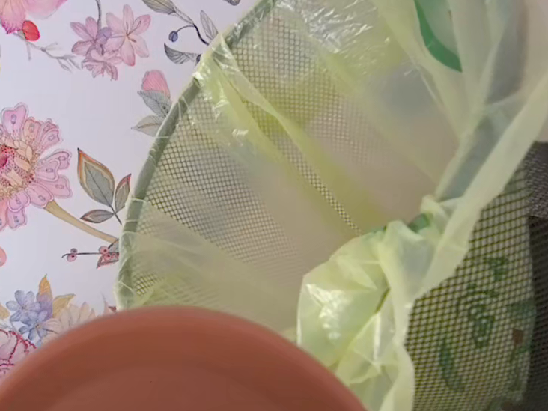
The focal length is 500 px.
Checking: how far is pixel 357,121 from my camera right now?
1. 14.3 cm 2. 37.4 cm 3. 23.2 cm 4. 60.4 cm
2

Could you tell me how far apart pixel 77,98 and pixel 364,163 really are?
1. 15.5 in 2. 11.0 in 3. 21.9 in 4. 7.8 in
1

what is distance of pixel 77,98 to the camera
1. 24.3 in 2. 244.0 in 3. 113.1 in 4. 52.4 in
1

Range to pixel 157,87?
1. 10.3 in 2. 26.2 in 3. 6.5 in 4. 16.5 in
2

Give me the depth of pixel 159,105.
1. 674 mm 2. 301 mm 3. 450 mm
1

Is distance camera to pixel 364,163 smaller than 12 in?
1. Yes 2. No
2

